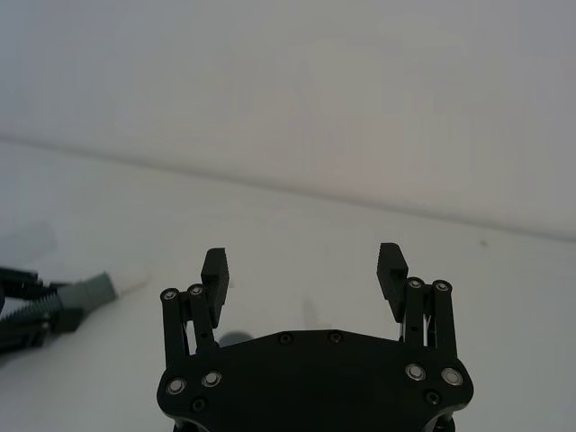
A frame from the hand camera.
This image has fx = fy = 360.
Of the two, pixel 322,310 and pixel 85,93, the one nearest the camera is pixel 322,310.
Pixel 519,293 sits 34.5 cm from the camera.
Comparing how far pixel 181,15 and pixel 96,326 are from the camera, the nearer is pixel 96,326.
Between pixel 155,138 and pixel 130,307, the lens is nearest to pixel 130,307.
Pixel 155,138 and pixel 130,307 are 30.8 cm apart.
